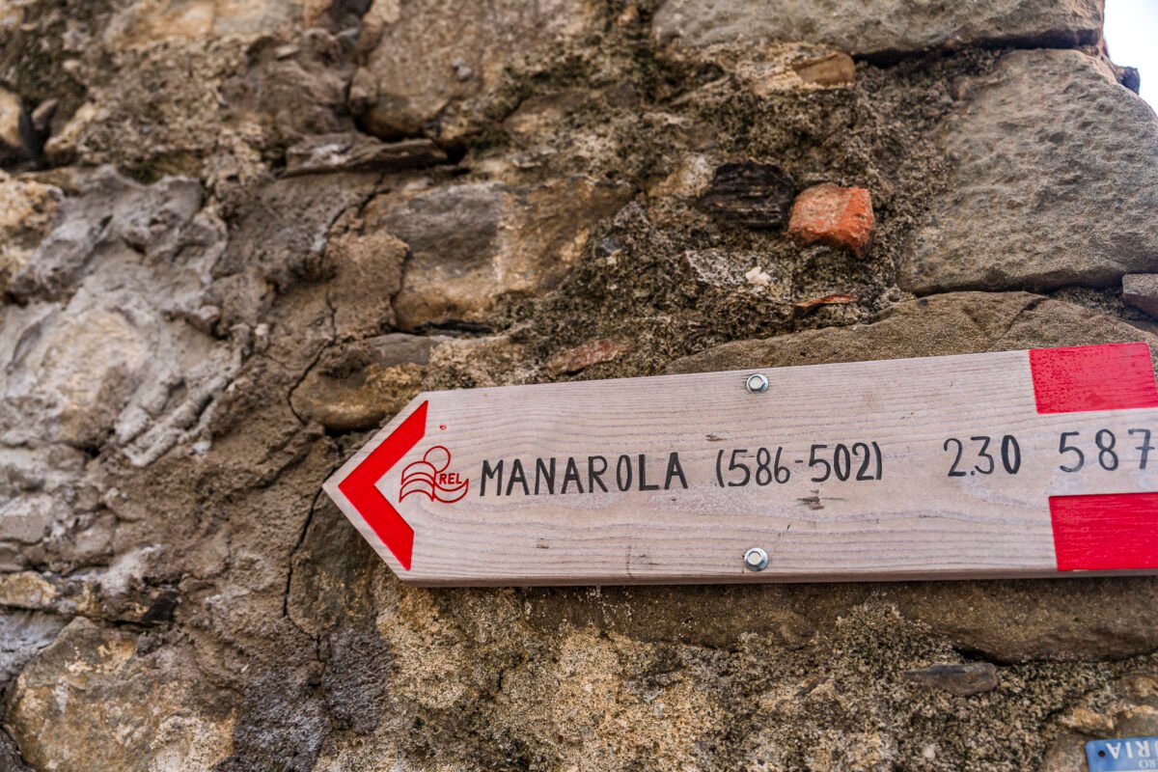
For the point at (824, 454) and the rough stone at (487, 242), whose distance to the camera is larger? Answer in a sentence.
The rough stone at (487, 242) is the more distant one.

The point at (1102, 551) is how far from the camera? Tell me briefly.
Roughly 611 millimeters from the viewpoint.

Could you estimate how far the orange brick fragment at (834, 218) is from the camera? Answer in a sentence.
It's about 739 millimeters away.

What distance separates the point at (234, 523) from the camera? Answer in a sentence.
I'd estimate 765 millimeters.

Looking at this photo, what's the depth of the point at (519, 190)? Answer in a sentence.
It's about 819 millimeters away.

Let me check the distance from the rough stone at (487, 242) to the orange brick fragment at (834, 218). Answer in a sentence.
It's about 233 millimeters.

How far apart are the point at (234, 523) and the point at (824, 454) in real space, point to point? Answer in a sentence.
I'd say 380 millimeters.

